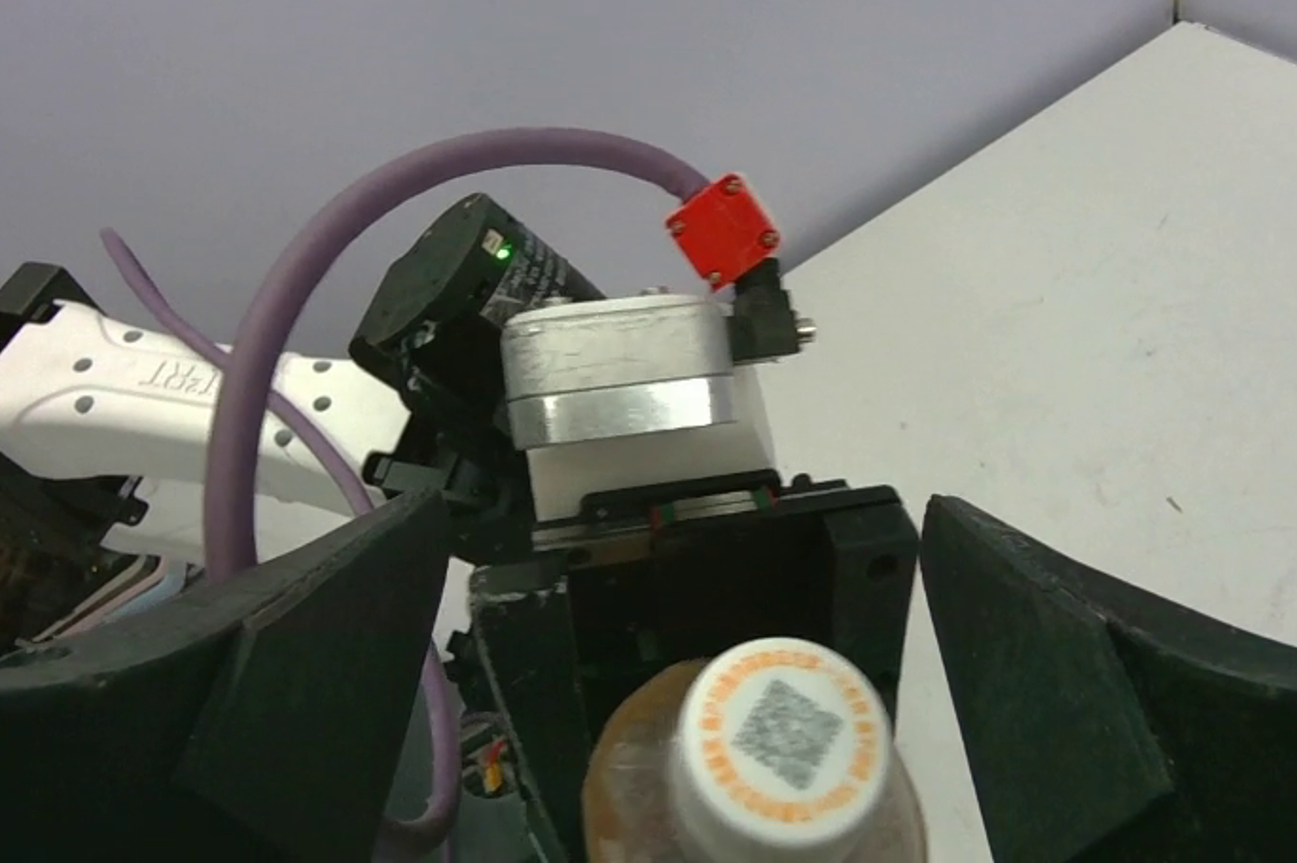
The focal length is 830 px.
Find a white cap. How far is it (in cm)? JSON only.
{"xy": [784, 740], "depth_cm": 11.0}
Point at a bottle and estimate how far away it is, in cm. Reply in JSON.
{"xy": [746, 773], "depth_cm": 10.7}
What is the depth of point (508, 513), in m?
0.29
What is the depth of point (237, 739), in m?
0.08
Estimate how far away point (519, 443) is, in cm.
15.1
